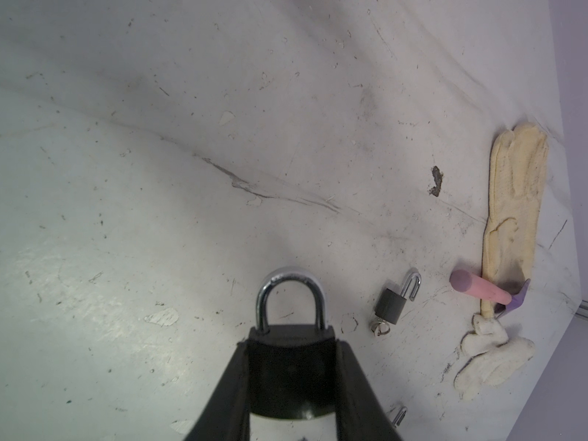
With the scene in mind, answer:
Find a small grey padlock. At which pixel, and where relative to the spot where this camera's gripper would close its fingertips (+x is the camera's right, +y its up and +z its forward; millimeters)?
(393, 303), offset (101, -29, 159)

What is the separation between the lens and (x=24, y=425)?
14.1cm

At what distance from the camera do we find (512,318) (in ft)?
1.38

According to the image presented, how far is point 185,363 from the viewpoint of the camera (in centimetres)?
17.7

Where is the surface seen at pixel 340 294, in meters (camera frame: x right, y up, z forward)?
(0.044, -0.065, 0.233)

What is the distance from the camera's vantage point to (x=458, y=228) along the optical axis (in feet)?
0.99

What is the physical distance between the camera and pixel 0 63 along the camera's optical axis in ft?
0.37

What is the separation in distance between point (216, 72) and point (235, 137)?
0.125 ft

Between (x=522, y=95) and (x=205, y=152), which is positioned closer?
(x=205, y=152)

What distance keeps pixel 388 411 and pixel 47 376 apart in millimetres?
328

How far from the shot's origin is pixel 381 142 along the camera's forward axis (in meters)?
0.23

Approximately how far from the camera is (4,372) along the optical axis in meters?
0.13

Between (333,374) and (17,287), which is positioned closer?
(333,374)

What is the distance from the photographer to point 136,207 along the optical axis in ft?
0.49

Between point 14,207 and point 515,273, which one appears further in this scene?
point 515,273

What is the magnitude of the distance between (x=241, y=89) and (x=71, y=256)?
13.6 centimetres

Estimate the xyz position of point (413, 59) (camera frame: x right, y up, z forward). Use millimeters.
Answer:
(110, 139, 226)

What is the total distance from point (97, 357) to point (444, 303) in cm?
35.1
